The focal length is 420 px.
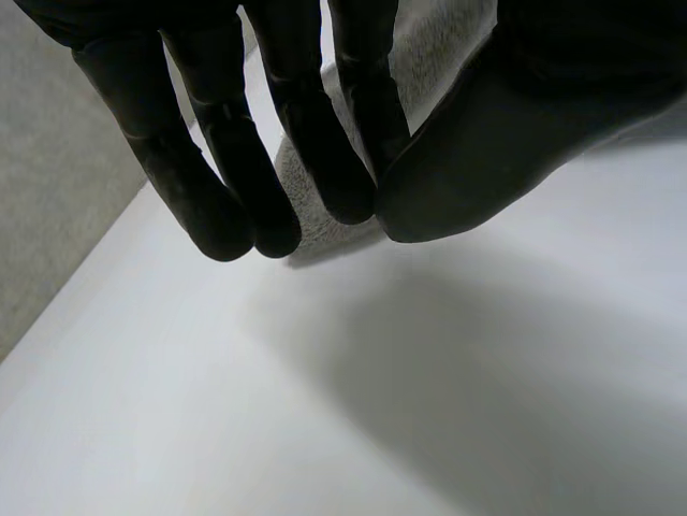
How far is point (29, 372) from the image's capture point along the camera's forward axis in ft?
1.496

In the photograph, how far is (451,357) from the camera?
0.186 metres

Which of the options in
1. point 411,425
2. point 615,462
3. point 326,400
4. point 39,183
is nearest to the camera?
point 615,462

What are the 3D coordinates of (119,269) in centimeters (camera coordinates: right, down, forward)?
(-25.3, 0.9, 47.2)

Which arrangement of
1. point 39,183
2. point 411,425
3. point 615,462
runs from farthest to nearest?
point 39,183
point 411,425
point 615,462

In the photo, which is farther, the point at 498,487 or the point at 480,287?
the point at 480,287

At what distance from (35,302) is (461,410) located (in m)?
0.613

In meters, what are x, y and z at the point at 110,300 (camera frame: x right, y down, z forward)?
(-0.242, 0.040, 0.433)

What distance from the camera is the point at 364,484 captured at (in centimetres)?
17.2

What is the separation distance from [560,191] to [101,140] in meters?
0.611

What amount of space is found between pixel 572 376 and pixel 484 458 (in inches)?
1.80

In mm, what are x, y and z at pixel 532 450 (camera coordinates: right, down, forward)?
(69, 69, 152)

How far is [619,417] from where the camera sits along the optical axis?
0.479ft

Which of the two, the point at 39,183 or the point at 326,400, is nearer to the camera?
the point at 326,400

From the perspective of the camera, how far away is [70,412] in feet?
1.112

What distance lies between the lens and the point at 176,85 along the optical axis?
647 mm

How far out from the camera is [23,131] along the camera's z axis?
536mm

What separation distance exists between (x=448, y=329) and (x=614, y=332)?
0.066 m

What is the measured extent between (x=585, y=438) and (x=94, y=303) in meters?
0.470

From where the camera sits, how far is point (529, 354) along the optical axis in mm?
171

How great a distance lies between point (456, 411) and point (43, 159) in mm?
618

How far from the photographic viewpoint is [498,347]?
0.179 metres

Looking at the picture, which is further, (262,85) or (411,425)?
(262,85)
